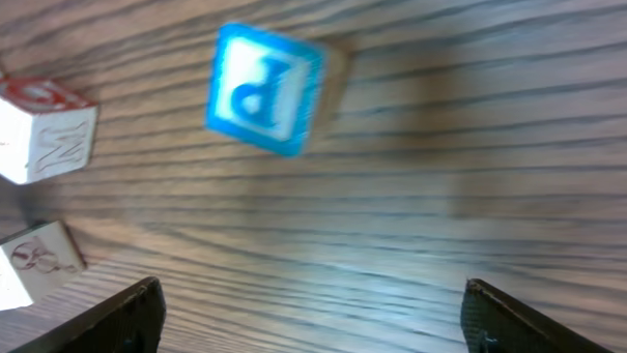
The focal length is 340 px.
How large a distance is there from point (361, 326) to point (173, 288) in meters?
0.092

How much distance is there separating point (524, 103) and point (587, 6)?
0.028 metres

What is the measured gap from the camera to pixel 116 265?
17.1 centimetres

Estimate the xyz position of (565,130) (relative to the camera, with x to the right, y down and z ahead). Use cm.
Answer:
(7.5, -1.4, 10.0)

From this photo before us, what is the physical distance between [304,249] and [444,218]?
0.055m

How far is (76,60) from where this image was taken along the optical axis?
0.139 metres

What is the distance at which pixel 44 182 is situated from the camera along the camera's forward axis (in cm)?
16.7

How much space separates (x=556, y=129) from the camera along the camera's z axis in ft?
0.329

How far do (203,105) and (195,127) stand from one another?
0.010 meters

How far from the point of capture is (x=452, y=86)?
0.104m

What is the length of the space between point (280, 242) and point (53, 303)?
157mm

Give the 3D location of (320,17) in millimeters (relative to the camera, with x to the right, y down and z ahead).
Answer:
(2, -52, 109)

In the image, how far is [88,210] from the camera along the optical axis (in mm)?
164

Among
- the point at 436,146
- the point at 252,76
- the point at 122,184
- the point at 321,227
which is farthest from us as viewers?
the point at 122,184

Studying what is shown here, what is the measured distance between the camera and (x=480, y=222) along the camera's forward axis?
0.114m

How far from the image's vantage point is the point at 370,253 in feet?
0.424

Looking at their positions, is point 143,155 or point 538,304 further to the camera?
point 143,155

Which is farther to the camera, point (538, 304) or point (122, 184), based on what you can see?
point (122, 184)

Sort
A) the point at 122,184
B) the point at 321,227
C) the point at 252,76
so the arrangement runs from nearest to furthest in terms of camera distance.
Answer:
the point at 252,76, the point at 321,227, the point at 122,184

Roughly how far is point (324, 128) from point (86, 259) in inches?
5.87

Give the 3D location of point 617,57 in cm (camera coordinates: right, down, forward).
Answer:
(8.3, -3.3, 9.1)

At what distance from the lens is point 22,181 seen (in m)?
0.127

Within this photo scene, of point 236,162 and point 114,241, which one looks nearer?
point 236,162
